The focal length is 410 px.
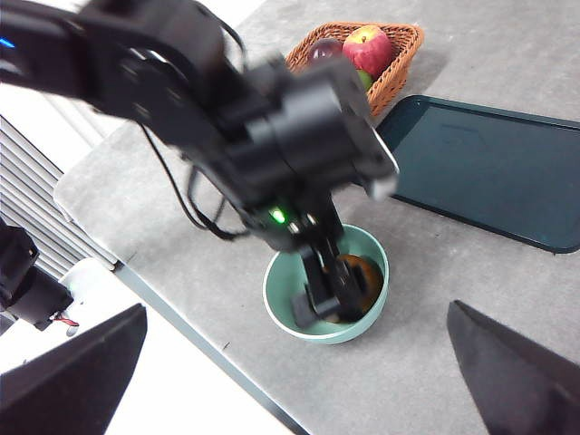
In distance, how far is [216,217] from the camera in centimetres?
55.6

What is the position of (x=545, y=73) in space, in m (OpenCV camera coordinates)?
(0.307, -0.177, 0.509)

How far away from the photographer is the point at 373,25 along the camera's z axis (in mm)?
568

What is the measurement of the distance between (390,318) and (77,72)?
31.7 cm

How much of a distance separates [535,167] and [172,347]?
0.436 metres

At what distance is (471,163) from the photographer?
0.460 m

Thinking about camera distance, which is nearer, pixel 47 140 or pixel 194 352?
pixel 194 352

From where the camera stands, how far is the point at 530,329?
1.116ft

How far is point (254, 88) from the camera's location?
23.3 cm

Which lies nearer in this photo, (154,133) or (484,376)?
(484,376)

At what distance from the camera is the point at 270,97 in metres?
0.232

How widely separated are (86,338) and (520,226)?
39.7cm

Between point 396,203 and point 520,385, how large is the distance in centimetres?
38.8

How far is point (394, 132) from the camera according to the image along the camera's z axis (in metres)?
0.534

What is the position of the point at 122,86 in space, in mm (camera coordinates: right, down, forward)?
(-94, -70, 221)

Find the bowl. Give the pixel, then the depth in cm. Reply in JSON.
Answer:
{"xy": [370, 314], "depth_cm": 34.3}

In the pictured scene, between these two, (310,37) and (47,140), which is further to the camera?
(47,140)

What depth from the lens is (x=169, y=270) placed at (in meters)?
0.526
